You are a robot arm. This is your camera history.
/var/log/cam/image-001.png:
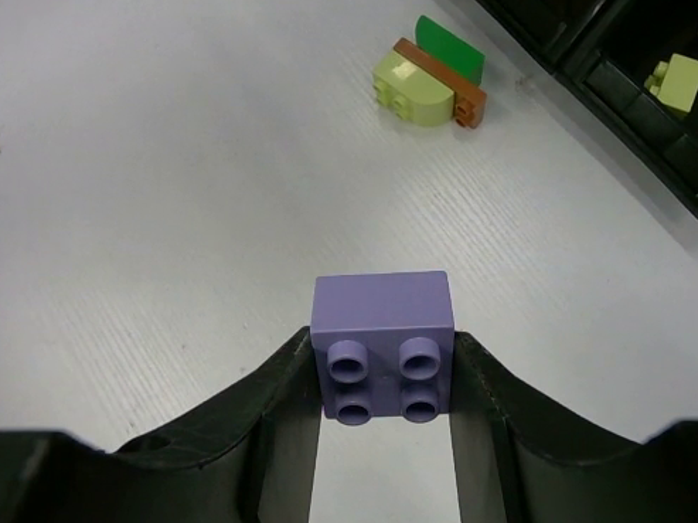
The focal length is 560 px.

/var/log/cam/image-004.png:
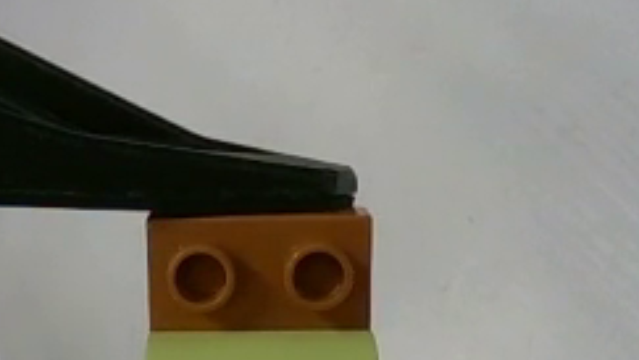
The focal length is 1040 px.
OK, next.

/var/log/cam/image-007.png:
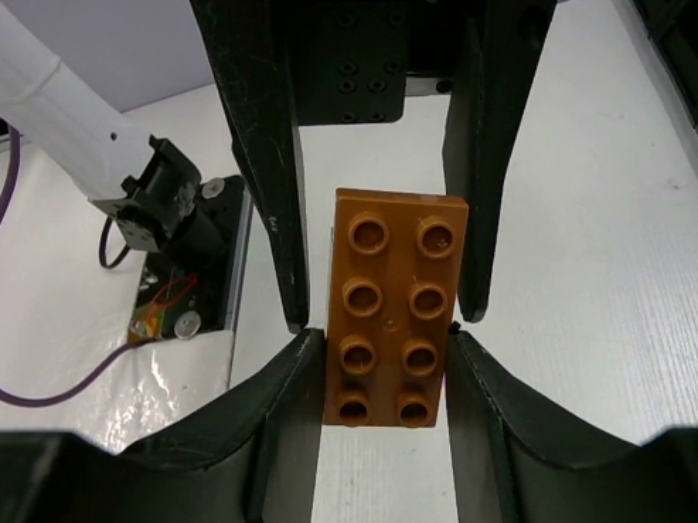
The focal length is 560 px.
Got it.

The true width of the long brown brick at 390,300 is 3.1 cm.
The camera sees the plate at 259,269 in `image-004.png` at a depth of 14.3 cm.
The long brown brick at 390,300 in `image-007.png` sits 13.8 cm from the camera.
